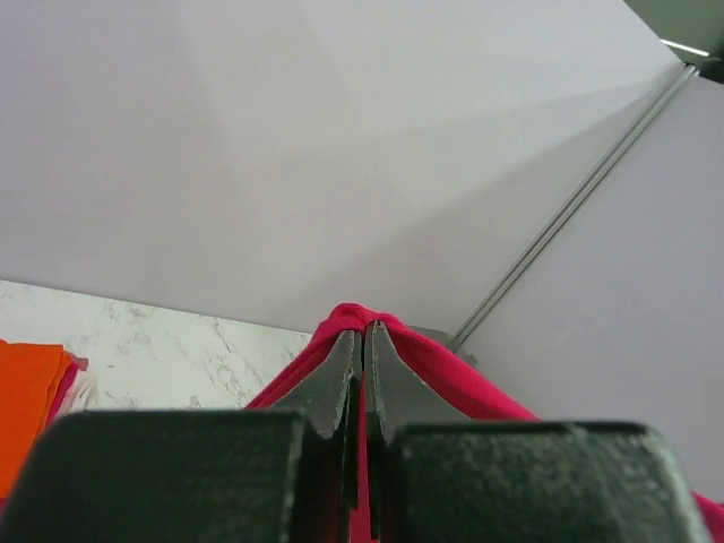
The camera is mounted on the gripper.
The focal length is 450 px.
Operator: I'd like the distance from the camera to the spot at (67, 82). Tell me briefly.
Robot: Maybe 62.5 cm.
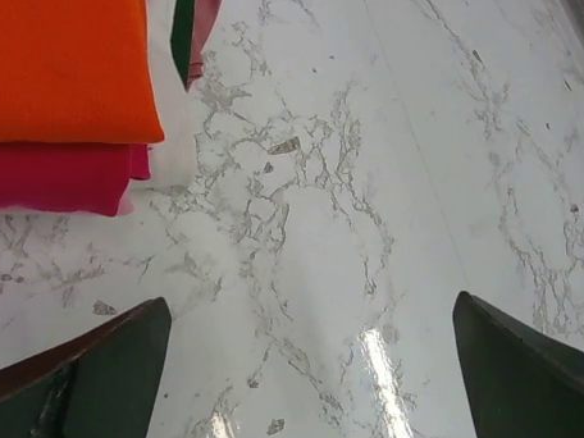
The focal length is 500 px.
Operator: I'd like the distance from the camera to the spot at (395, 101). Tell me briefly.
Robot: Maybe 38.4 cm.
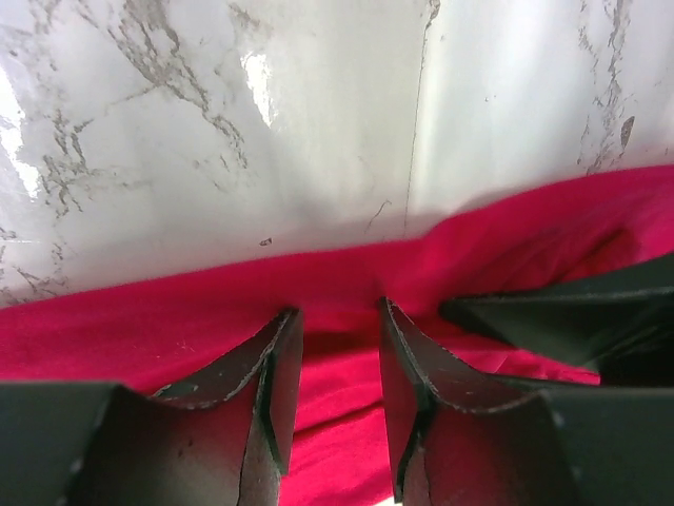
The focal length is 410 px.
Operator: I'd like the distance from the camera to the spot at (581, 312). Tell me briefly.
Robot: Maybe 15.6 cm.
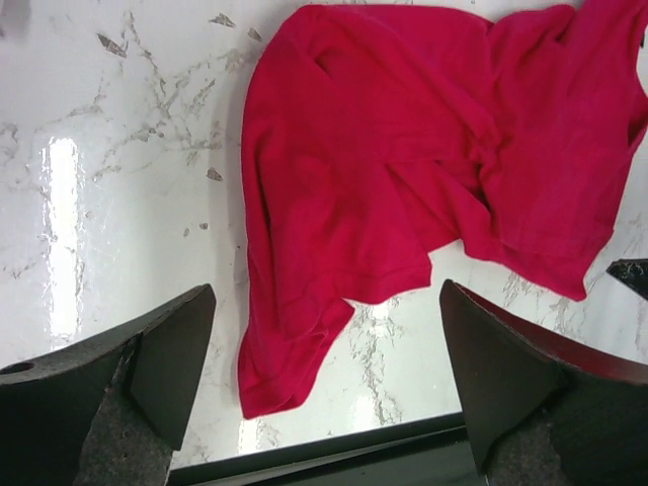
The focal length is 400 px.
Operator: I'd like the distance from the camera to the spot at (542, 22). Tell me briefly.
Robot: Maybe 31.8 cm.
